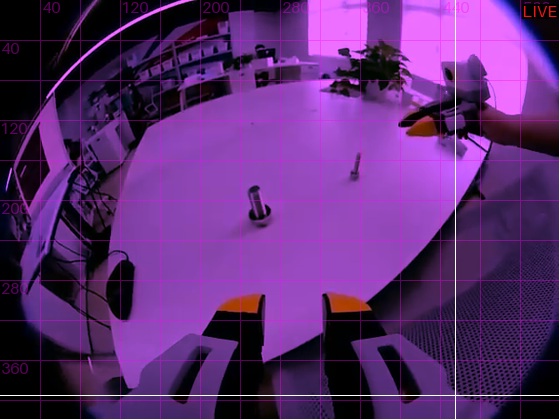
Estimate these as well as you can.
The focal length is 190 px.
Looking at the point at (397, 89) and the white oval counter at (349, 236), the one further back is the point at (397, 89).
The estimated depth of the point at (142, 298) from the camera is eight inches.
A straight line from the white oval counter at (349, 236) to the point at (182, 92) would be one hundred twenty-eight inches long.
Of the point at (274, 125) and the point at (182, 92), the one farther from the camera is the point at (182, 92).
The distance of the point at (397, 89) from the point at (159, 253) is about forty-seven inches.
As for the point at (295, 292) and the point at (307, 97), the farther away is the point at (307, 97).
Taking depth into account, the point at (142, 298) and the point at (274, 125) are twenty-two inches apart.
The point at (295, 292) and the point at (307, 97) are thirty-three inches apart.
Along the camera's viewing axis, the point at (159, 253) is ten inches out.
